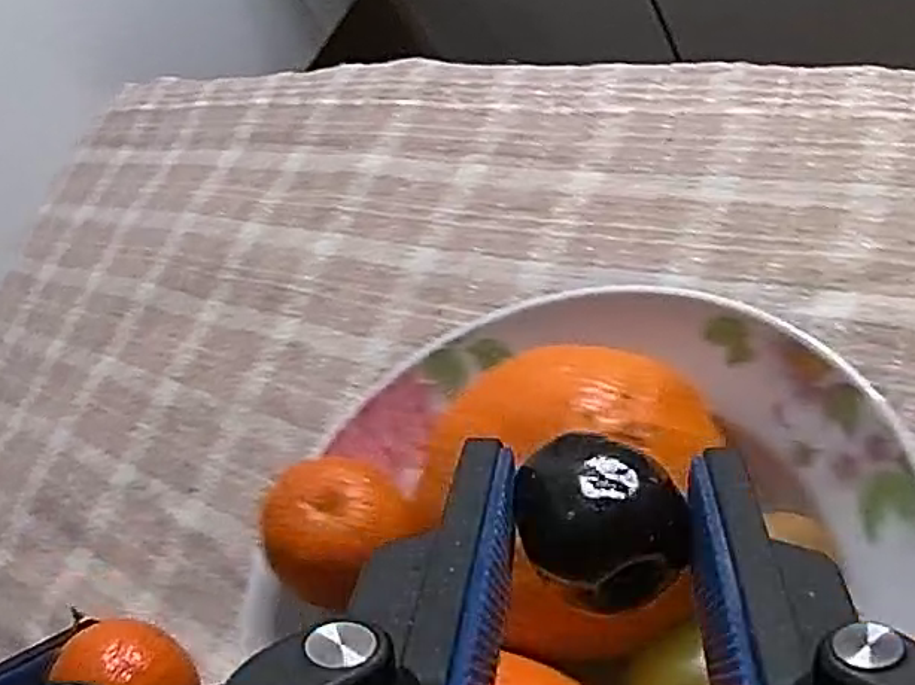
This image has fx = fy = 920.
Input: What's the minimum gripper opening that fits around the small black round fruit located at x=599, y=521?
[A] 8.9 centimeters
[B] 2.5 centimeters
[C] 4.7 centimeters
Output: [B]
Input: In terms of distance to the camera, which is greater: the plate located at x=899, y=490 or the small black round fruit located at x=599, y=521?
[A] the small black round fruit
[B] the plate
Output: [B]
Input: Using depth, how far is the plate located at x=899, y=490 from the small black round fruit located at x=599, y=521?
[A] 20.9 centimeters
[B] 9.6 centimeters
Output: [B]
